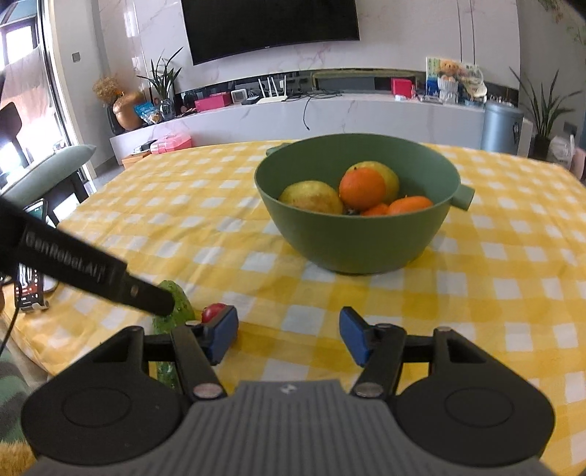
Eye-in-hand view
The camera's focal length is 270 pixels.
Prompt: For this image, determine the depth of point (423, 348). I need it in centimetres. Format: JSON
Response: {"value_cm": 8.3}

Prompt: how far away is point (185, 256) from the camera in this shot
I need it in centimetres. Format: JSON
Response: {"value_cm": 29.7}

Prompt: Of the two, point (199, 18) and point (210, 424), which one is farther back? Format: JSON
Response: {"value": "point (199, 18)"}

Prompt: Is point (467, 118) more in the foreground than point (441, 217)? Format: JSON
Response: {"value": false}

Prompt: What is the depth value of point (381, 207)? I need it in centimetres. Format: JSON
Response: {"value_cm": 24.8}

Prompt: From point (441, 217), how far is point (185, 256)? I need it in centimetres. Format: JSON
Response: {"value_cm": 26.1}

